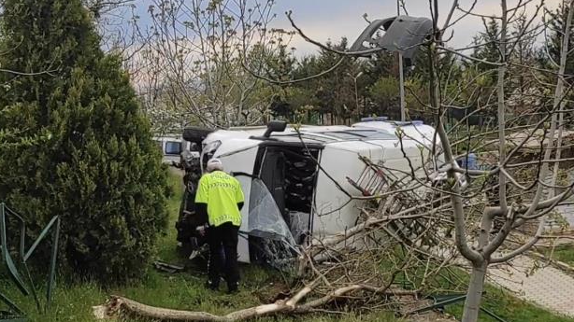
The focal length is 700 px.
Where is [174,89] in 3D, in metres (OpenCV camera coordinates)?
(-2.59, -1.65, 15.88)

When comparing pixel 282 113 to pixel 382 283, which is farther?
pixel 282 113

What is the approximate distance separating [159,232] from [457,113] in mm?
3575

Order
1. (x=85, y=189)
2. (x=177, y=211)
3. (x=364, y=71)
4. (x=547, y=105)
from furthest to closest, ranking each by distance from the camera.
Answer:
1. (x=364, y=71)
2. (x=177, y=211)
3. (x=85, y=189)
4. (x=547, y=105)

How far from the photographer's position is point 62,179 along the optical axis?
7247 millimetres

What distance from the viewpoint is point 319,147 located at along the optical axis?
366 inches

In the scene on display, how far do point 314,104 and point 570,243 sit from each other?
2045cm

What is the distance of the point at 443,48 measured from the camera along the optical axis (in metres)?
3.95

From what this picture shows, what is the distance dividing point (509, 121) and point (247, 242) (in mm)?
4271

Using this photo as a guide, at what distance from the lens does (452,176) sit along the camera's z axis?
4.39 m

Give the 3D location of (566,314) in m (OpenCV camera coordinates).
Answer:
(3.90, 2.14, 9.97)

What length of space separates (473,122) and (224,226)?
10.5ft

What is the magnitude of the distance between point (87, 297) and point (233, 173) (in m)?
3.04

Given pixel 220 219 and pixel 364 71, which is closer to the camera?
pixel 220 219

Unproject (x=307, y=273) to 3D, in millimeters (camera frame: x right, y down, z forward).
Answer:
(238, 1348, 8391)

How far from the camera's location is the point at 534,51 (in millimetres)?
7335

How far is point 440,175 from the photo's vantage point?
620cm

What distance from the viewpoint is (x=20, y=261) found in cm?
764

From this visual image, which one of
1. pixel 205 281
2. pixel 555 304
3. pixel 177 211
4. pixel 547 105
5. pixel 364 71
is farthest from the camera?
pixel 364 71

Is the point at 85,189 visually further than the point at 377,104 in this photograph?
No

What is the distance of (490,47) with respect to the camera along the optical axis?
5.09 metres

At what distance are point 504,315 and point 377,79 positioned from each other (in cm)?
2699

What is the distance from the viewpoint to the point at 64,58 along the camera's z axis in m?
7.63
